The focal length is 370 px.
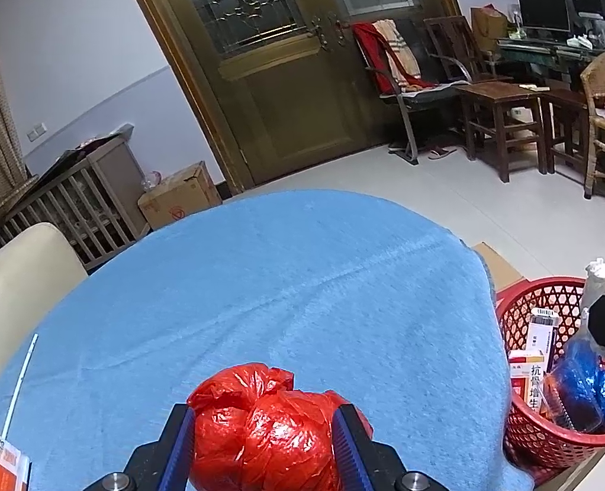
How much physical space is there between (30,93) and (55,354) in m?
2.670

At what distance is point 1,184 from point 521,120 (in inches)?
150.68

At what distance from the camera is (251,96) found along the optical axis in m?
2.510

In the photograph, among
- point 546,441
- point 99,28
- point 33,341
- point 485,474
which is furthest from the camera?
point 99,28

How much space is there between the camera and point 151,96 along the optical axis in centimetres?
233.2

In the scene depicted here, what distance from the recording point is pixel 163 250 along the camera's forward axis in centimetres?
72.4

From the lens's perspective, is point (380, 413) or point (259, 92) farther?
point (259, 92)

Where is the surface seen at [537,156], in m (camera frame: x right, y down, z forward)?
(1.378, -0.593, 1.771)

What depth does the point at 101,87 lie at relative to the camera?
2.213m

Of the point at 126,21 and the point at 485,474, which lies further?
the point at 126,21

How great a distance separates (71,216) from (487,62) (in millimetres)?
3177

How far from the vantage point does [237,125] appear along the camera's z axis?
2596 mm

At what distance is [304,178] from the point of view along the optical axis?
2641 millimetres

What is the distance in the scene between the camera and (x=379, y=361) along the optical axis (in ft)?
1.056

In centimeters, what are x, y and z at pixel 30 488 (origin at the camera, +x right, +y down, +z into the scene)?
(-33.6, 28.5, 27.6)

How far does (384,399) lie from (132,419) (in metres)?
0.280

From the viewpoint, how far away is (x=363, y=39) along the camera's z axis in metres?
2.275

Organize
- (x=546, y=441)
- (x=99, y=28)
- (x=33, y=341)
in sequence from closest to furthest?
(x=546, y=441) → (x=33, y=341) → (x=99, y=28)

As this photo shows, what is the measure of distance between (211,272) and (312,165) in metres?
2.361

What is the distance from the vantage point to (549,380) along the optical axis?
337mm

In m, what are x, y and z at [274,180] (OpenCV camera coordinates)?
(-0.206, -0.516, 2.813)

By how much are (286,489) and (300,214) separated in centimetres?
56.9
